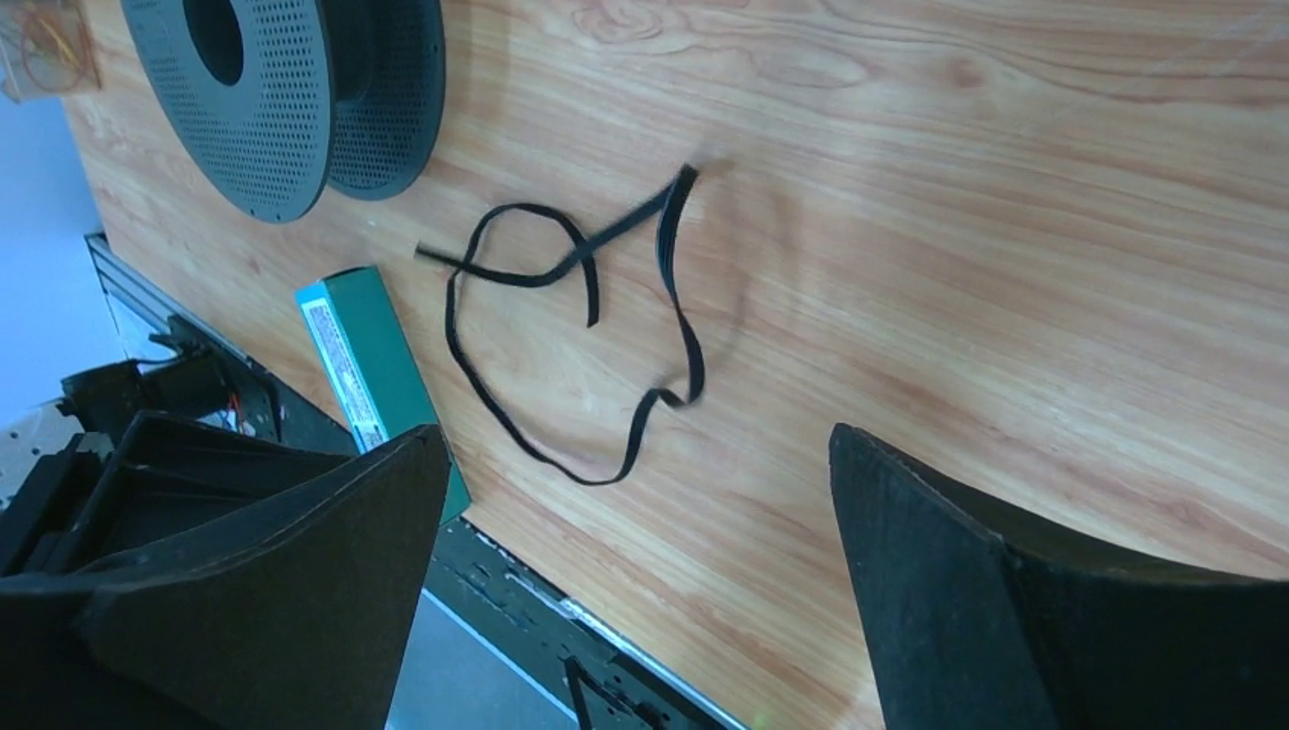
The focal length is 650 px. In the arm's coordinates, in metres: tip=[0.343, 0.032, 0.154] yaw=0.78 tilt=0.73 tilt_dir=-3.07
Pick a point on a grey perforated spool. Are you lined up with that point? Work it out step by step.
Grey perforated spool: pixel (253, 61)
Where the gripper would land, going straight down: (828, 280)
Offset right in the picture ≈ -0.271 m
Offset up in the picture ≈ 0.083 m
Picture right, in the arm's axes = (cos(yaw), sin(yaw)) = (cos(0.78), sin(0.78)) = (0.711, 0.703)
Picture up, in the arm's axes = (-sin(yaw), cos(yaw)) = (-0.703, 0.711)
Move = offset right × picture right + offset up × picture up = -0.271 × (0.711, 0.703) + 0.083 × (-0.703, 0.711) = (-0.251, -0.132) m
Goal = tip + move = (0.343, 0.032) + (-0.251, -0.132) = (0.092, -0.100) m
Distance to move = √((-0.251)² + (-0.132)²) = 0.284 m
Lined up (within 0.02 m)? 0.284 ≥ 0.02, so no
